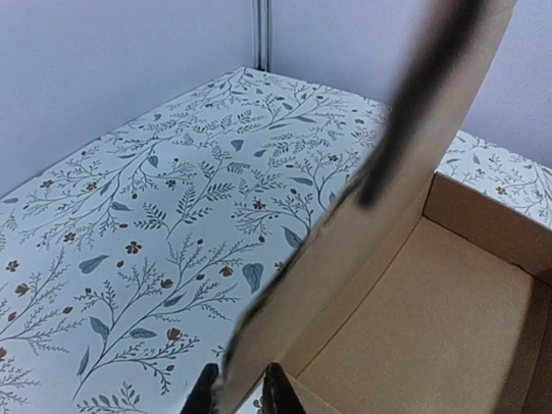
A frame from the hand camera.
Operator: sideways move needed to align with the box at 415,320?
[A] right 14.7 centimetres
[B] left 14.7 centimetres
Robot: [A]
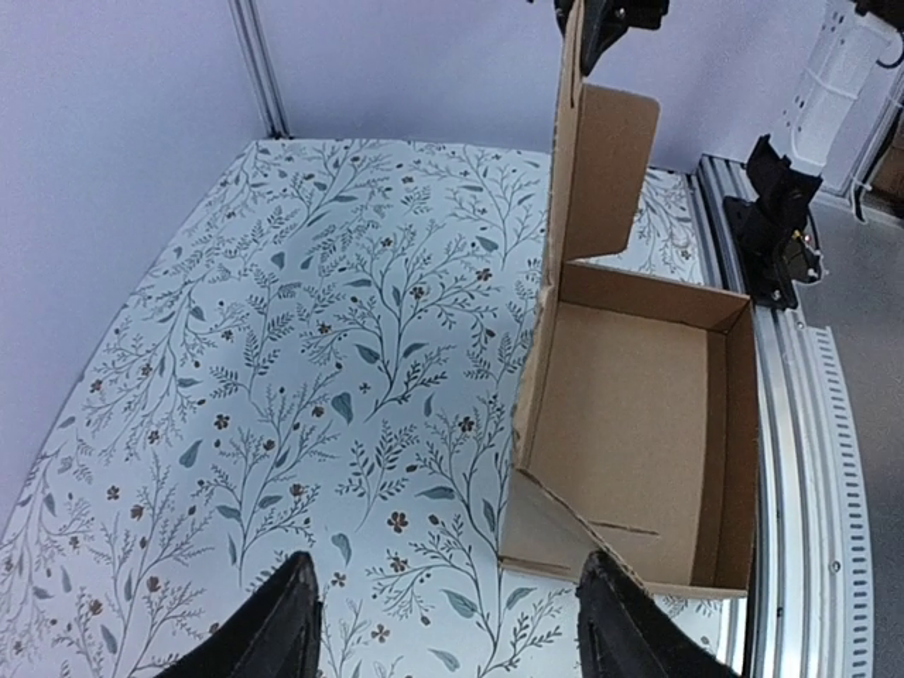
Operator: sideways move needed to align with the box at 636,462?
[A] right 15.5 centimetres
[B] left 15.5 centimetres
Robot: [A]
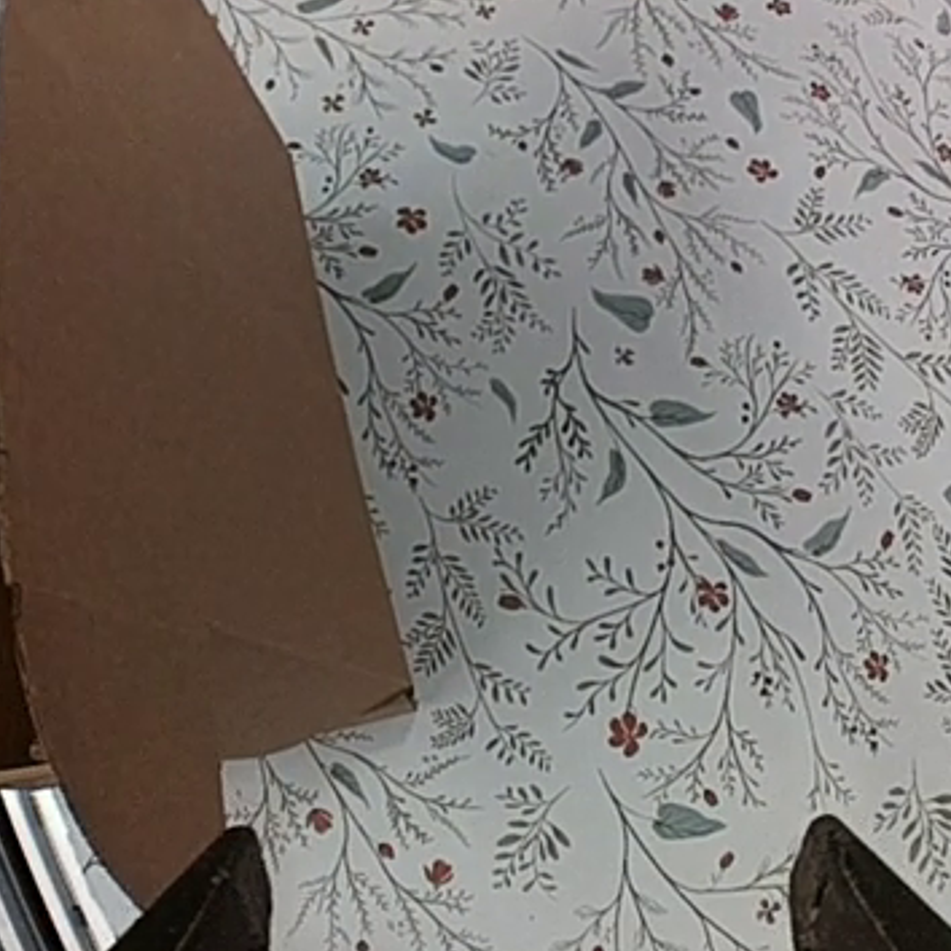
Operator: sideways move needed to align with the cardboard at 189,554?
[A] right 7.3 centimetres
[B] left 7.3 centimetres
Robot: [B]
